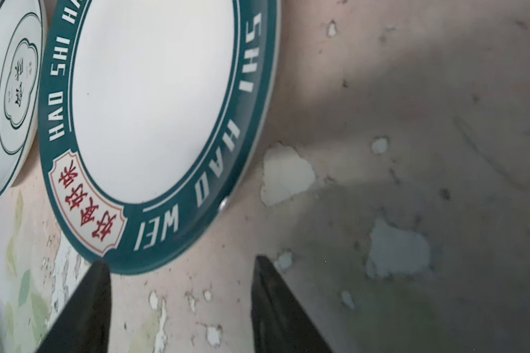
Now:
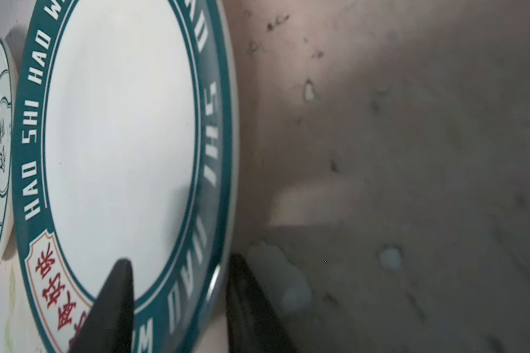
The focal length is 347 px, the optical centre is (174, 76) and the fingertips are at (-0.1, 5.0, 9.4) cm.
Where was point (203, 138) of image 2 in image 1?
[241, 60]
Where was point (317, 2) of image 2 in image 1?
out of view
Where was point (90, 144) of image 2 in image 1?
[122, 75]
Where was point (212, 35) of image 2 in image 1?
out of view
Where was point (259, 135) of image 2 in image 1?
[287, 61]
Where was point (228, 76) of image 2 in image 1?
[275, 8]
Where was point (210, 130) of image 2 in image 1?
[249, 52]
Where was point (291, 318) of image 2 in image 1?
[295, 198]
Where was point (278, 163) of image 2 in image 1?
[300, 83]
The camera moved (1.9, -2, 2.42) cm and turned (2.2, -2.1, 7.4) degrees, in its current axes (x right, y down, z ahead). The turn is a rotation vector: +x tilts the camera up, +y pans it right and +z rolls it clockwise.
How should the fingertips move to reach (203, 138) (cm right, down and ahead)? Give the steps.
Match in image 1: (241, 60)
Lens distortion: small
Without the rotation = (241, 60) rotated by (-2.2, 2.1, -7.4) degrees = (252, 64)
Disparity in y = 64 − 138 = -74 px
Pixels from centre = 64 − 76 = -12 px
Depth = (focal length × move down − pixels from centre × move ahead) ÷ disparity = (347 × (-2) − (-12) × 2.42) ÷ (-74) = (-694 − (-29.04)) ÷ (-74) = -664.96 ÷ (-74) = 9.0 cm
Right of the camera = (x − centre x) × depth ÷ focal length = (203 − 174) × 9.0 ÷ 347 = 0.8 cm
Down from the camera = (y − centre y) × depth ÷ focal length = (138 − 76) × 9.0 ÷ 347 = 1.6 cm
Offset = (right, down, depth) − fingertips = (0.8, 1.6, 9.0) − (-0.1, 5.0, 9.4) = (0.9, -3.4, -0.4) cm
Between the fingers? no
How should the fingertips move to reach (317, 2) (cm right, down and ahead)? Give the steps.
Match in image 1: out of view, so can't triangulate
Depth ≈ 8.4 cm
Right of the camera = (x − centre x) × depth ÷ focal length = (317 − 174) × 8.4 ÷ 347 = 3.5 cm
Down from the camera = (y − centre y) × depth ÷ focal length = (2 − 76) × 8.4 ÷ 347 = -1.8 cm
Offset = (right, down, depth) − fingertips = (3.5, -1.8, 8.4) − (-0.1, 5.0, 9.4) = (3.6, -6.8, -1.0) cm
Between the fingers? no
